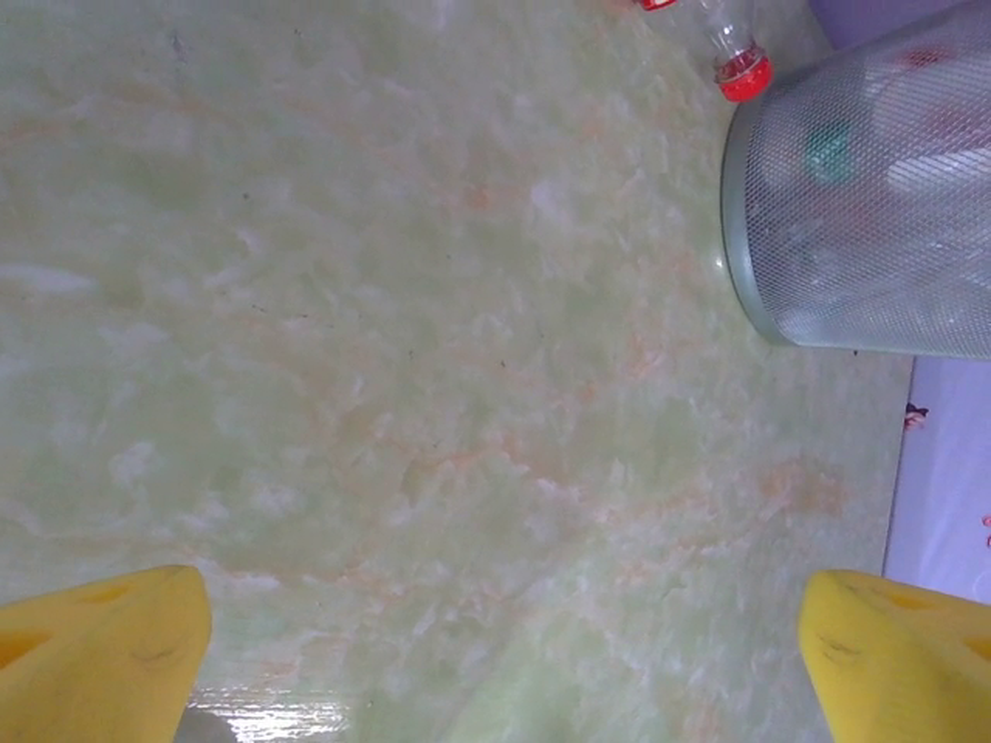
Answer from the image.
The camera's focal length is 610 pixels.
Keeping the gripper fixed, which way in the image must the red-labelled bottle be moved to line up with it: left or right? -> Left
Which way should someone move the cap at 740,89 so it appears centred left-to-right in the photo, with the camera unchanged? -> Left
